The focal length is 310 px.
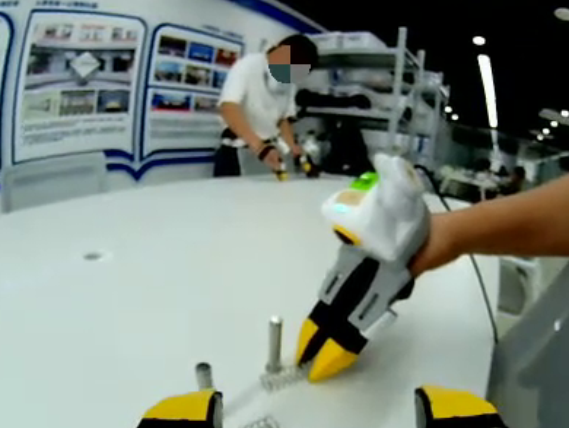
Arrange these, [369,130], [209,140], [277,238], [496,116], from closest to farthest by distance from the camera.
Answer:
1. [277,238]
2. [209,140]
3. [369,130]
4. [496,116]

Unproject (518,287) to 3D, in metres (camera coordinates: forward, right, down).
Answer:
(0.985, 0.966, 0.279)

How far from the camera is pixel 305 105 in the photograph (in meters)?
2.628

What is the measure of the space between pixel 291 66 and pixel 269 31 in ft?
6.167

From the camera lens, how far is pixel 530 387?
0.183m

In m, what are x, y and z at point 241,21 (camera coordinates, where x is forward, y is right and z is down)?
(2.520, -0.444, -1.841)

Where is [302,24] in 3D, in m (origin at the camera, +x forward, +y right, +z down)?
(3.130, 0.159, -2.231)

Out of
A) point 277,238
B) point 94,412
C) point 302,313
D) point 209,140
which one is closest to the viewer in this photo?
point 94,412

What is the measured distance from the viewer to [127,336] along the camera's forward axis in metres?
0.290

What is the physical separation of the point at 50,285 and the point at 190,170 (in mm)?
2354

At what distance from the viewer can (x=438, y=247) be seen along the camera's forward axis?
24.9 centimetres

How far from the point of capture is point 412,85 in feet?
9.715

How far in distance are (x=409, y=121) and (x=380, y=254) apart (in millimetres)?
3053

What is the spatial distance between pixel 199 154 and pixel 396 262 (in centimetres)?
261.7

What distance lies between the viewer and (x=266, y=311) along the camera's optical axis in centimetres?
37.1

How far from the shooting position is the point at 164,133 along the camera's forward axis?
2.331m

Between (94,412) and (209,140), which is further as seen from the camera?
(209,140)

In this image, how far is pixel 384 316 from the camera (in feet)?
0.763

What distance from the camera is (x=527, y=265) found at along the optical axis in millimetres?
798

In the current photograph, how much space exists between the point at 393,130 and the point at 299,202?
1.662 m

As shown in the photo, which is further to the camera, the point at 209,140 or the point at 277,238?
the point at 209,140

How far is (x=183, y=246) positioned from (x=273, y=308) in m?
0.265

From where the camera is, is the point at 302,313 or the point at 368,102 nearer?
the point at 302,313
